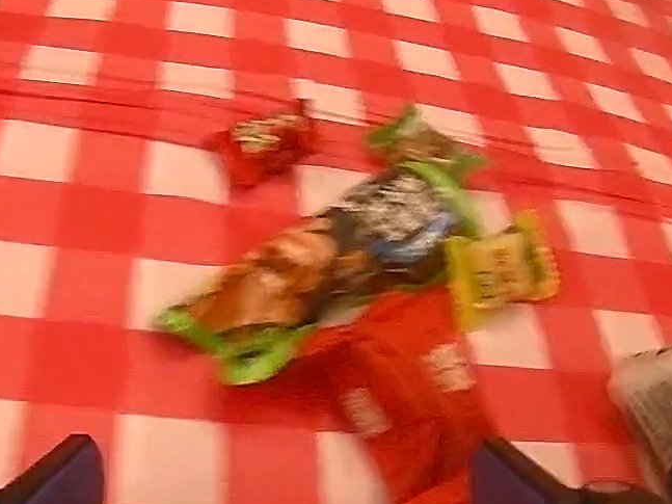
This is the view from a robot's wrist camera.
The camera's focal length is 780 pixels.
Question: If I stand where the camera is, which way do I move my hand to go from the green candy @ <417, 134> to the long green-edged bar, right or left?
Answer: left

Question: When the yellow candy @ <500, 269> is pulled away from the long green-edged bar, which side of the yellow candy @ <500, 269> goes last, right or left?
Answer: left

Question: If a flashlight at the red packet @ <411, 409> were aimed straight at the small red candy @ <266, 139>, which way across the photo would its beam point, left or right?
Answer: left

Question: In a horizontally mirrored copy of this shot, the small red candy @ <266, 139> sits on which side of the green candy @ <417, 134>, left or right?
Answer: right

